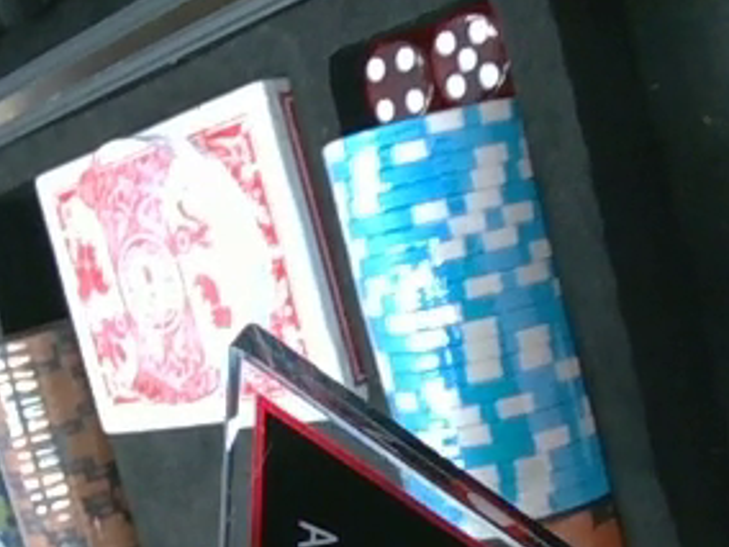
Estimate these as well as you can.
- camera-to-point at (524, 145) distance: 18.0 centimeters
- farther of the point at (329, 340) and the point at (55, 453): the point at (55, 453)
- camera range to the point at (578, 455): 17.9 centimeters
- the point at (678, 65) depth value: 18.1 centimeters
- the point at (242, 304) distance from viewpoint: 22.8 centimeters
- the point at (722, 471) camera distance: 18.3 centimeters
